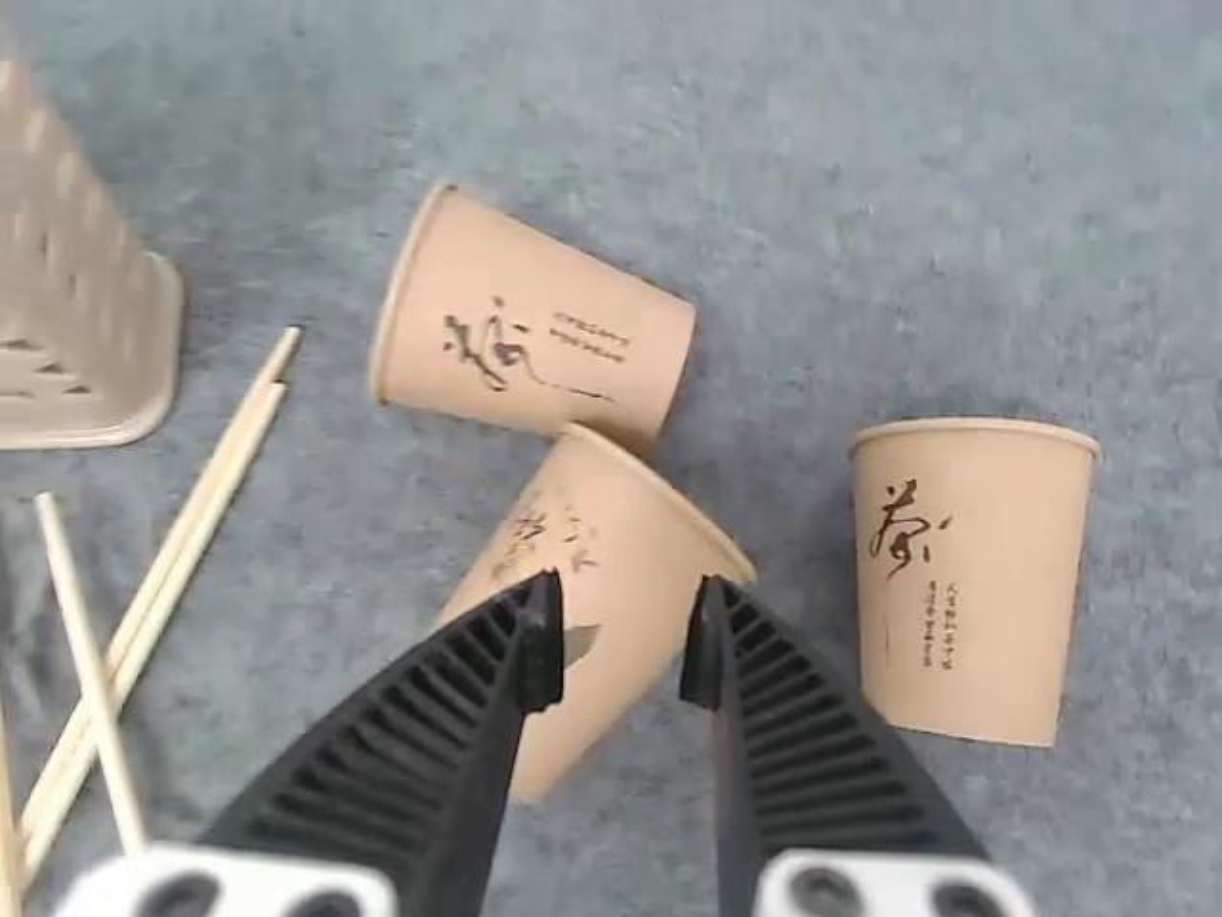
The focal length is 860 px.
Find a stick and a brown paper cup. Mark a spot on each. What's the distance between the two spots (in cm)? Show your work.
Stick: at (96, 688), depth ≈ 25.3 cm
Brown paper cup: at (969, 505), depth ≈ 24.3 cm
Gap across the image ≈ 25.8 cm
Depth gap = 25.3 − 24.3 = 1.0 cm
Total distance = √(gap across the image² + depth gap²) = √(25.8² + 1.0²) = 25.8 cm
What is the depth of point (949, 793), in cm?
27.6
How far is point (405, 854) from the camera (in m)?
0.079
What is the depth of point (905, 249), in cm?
34.3
